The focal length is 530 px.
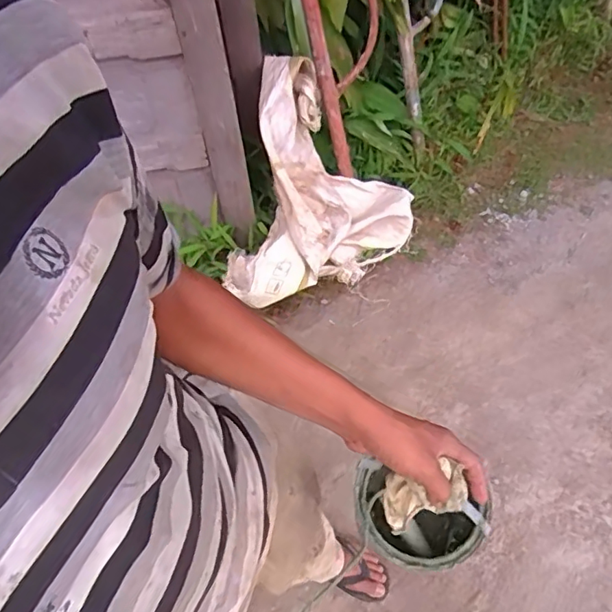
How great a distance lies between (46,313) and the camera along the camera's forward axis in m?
0.225

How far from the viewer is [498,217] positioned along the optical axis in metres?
1.729

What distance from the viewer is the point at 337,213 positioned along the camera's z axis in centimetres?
153.2

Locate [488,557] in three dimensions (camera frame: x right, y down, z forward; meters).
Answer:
(0.422, 0.583, 1.238)

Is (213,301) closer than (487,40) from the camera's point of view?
Yes

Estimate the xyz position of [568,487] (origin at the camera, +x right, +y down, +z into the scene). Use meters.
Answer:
(0.639, 0.442, 1.301)

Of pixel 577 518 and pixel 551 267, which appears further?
pixel 551 267

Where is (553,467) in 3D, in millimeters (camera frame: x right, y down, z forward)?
(613, 401, 1325)

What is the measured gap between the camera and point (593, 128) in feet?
6.213

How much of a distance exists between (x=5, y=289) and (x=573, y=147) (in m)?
1.972

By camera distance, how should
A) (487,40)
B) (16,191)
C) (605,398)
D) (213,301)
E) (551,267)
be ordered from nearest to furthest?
1. (16,191)
2. (213,301)
3. (605,398)
4. (551,267)
5. (487,40)

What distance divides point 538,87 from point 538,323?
0.956 metres

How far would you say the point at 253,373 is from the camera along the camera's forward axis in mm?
504

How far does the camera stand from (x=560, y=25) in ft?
6.453

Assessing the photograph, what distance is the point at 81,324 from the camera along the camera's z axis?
243 mm

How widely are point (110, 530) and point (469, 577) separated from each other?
115.5 centimetres

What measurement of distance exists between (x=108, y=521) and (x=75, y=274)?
136mm

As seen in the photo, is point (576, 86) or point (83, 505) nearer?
point (83, 505)

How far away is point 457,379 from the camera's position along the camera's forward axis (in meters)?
1.446

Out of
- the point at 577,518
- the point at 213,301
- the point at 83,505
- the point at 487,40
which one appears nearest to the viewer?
the point at 83,505

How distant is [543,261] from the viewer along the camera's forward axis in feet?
5.359

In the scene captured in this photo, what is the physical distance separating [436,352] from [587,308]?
0.464 metres

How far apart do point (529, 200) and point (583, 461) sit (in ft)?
2.786
